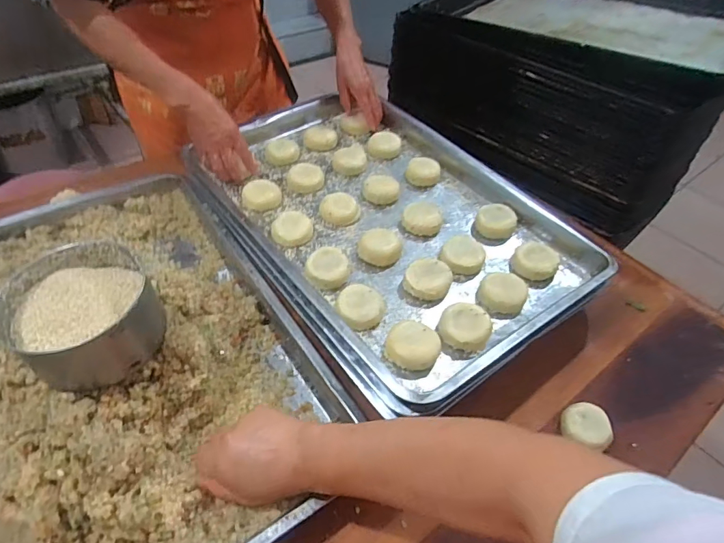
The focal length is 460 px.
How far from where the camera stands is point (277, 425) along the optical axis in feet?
1.486

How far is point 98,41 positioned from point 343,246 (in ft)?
1.464

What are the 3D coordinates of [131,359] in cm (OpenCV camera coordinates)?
(-24.2, 9.2, 48.5)

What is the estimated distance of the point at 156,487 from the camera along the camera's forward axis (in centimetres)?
44.3

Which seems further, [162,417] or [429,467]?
[162,417]

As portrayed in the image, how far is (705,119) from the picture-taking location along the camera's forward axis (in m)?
0.884

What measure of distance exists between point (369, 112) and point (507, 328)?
48.1 centimetres

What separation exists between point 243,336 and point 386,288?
0.200 meters

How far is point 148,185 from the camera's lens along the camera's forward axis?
0.779 m

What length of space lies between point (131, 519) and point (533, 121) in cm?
88.0

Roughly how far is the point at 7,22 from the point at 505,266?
155.4 centimetres

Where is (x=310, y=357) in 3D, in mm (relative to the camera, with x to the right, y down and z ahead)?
(-61, 101, 548)

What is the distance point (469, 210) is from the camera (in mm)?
748

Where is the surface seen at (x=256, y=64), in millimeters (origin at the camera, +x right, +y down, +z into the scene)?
(-226, -444, 982)

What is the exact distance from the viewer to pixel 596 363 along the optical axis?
0.621 metres

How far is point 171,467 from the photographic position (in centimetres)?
46.6

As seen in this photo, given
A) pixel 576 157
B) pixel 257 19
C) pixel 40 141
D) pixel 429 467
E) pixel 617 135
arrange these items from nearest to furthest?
pixel 429 467 → pixel 617 135 → pixel 576 157 → pixel 257 19 → pixel 40 141

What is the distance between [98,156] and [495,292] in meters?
2.092

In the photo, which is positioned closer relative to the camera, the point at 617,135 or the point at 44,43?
the point at 617,135

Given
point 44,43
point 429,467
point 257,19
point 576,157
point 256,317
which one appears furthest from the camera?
point 44,43

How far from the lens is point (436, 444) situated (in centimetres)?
36.4

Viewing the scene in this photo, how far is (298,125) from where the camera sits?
879 millimetres
